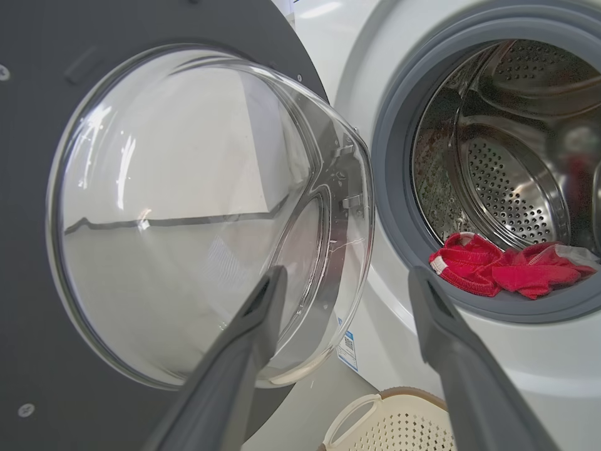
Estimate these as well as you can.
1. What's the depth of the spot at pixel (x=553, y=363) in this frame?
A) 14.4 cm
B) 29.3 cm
B)
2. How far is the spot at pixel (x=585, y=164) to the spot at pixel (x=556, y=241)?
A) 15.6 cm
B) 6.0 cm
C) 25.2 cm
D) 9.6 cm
A)
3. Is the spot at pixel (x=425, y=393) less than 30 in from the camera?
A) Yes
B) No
A)
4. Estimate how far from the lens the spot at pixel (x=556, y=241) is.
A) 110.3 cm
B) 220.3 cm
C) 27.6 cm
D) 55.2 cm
D)
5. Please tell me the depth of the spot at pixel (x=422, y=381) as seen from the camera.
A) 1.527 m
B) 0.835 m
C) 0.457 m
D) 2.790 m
C)
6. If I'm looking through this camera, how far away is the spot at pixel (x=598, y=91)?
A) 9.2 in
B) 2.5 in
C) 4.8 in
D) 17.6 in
D)
